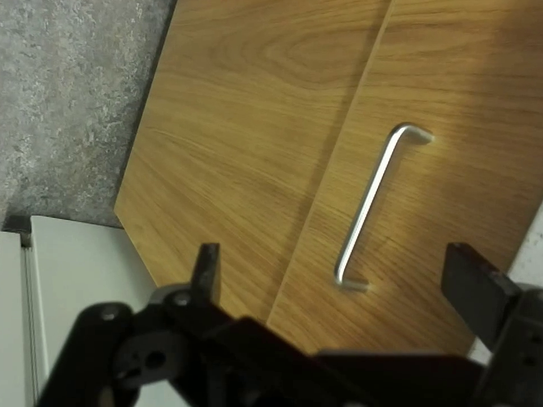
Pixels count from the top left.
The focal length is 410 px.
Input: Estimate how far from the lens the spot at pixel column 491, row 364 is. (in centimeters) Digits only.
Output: 8.5
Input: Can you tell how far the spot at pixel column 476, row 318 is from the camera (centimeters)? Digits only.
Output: 14.0
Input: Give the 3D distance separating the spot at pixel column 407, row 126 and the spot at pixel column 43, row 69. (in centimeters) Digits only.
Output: 77.2
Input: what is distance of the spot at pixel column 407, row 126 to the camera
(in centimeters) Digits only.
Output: 25.0
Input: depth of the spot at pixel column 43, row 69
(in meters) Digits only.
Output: 0.780
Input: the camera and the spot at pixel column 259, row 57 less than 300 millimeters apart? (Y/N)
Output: N
